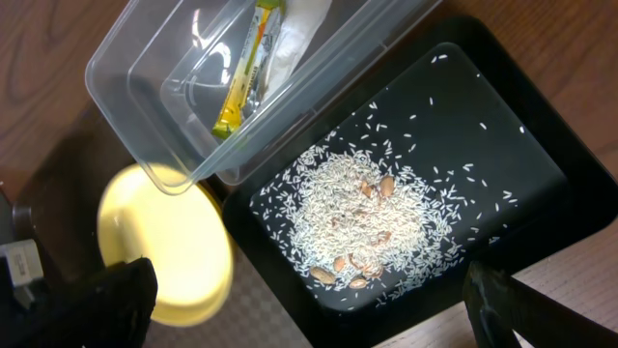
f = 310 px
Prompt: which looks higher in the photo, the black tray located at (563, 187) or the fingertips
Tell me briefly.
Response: In the photo, the black tray located at (563, 187) appears higher than the fingertips.

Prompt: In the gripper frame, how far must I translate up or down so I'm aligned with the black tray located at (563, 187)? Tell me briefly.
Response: Shift 4.2 cm down.

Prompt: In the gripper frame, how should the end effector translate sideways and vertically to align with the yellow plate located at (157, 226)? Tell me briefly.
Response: Move 17.7 cm to the left and 14.0 cm down.

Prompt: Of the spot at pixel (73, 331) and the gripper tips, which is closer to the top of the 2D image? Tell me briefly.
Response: The gripper tips are nearer the top of the 2D image than the spot at pixel (73, 331).

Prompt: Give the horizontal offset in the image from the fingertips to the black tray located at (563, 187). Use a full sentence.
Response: The off-center distance of the black tray located at (563, 187) from the gripper centerline is 20.5 cm to the right.

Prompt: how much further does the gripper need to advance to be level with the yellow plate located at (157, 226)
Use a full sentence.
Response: The yellow plate located at (157, 226) lies ahead of the gripper tips, along the gripper axis, by 23.6 cm.

